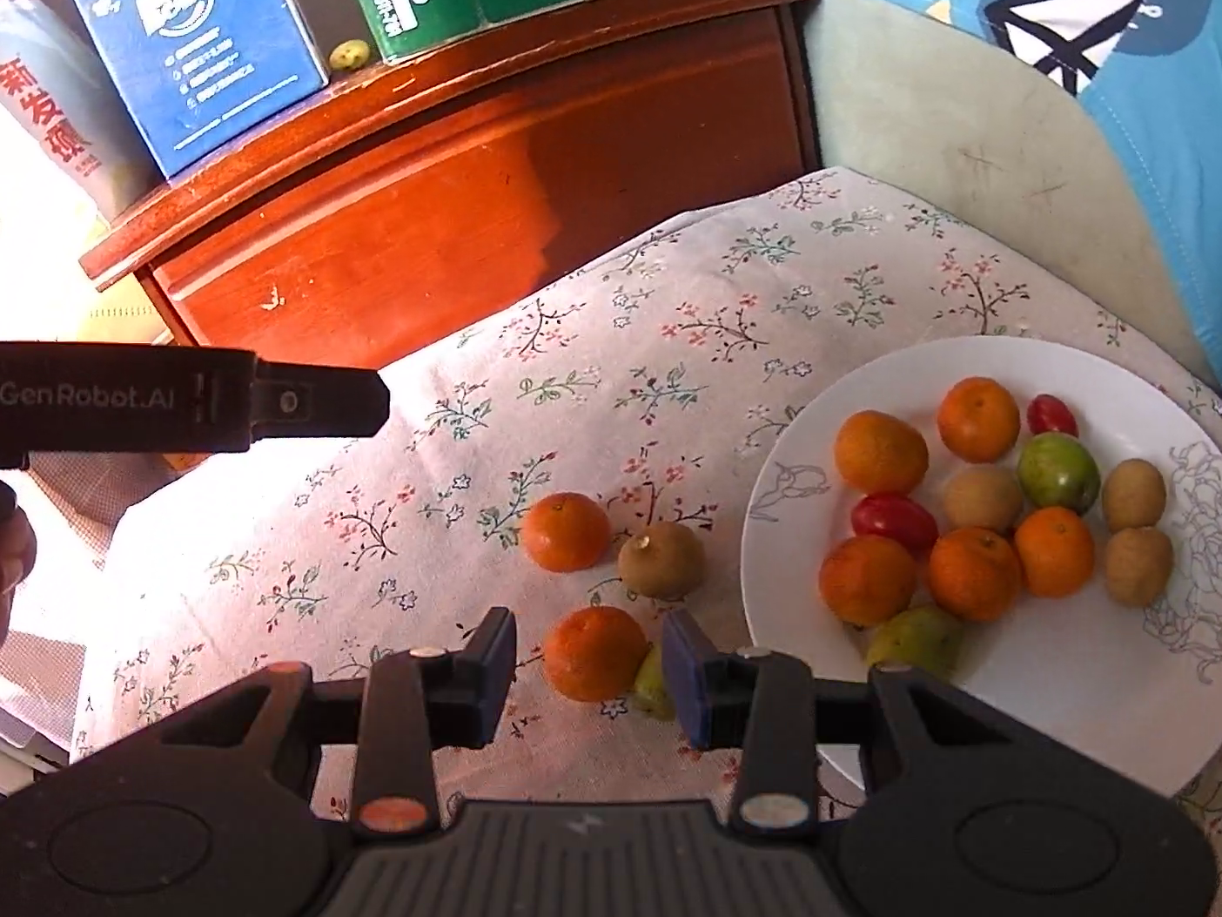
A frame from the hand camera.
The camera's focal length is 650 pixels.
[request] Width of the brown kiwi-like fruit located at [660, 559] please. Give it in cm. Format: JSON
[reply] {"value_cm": 3.1}
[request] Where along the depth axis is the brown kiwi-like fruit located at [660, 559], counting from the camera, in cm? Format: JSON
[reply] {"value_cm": 21.8}
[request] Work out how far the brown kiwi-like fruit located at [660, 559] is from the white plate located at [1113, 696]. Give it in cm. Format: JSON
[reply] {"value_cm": 16.3}
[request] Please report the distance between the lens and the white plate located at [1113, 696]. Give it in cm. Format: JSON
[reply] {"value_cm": 14.0}
